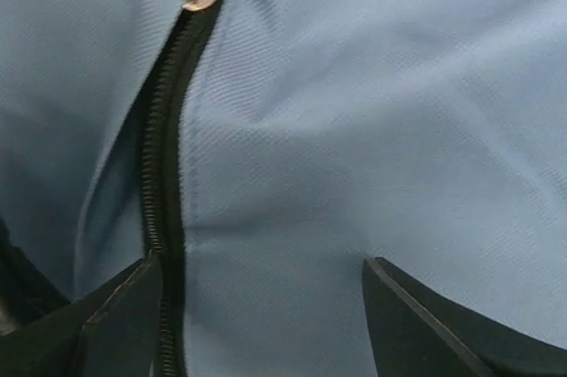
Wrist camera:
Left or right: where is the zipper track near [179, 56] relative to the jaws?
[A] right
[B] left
B
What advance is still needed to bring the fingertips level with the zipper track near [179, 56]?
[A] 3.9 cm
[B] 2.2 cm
A
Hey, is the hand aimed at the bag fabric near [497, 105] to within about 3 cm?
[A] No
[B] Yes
A
